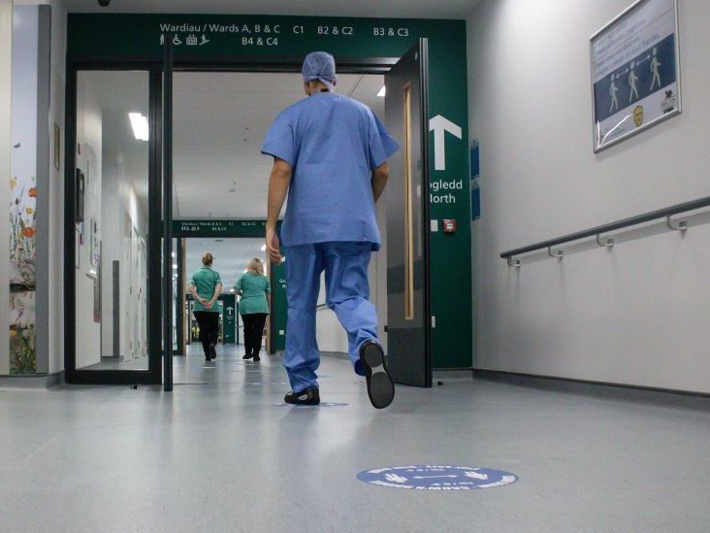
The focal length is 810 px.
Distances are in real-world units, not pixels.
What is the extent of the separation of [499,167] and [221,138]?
16.1 feet

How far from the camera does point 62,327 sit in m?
5.15

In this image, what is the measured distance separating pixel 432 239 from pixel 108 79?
3158 millimetres

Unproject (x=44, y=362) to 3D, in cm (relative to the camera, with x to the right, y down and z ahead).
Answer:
(-182, 56, 475)

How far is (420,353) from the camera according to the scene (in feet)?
15.2

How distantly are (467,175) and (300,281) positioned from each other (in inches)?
112

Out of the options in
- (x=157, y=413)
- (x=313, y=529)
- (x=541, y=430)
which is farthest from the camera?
(x=157, y=413)

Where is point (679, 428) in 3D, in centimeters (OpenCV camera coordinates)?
(101, 50, 252)

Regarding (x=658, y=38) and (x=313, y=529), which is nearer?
(x=313, y=529)

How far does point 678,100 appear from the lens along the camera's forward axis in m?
3.28

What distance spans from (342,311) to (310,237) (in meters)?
0.33

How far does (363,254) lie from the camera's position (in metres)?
3.42

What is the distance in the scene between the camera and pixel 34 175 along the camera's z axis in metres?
4.80

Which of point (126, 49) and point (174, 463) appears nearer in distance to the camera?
point (174, 463)

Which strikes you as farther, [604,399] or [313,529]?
[604,399]

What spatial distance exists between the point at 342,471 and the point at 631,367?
2.23 meters

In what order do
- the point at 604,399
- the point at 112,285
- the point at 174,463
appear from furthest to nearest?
the point at 112,285 → the point at 604,399 → the point at 174,463

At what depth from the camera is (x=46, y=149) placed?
4855 millimetres

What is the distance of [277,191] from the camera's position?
11.1 feet

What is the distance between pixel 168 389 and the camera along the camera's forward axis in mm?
4271

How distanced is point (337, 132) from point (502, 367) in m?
2.45

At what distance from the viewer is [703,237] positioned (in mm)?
3093

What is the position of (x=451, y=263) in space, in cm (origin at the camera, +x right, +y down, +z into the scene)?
(70, -2, 589)
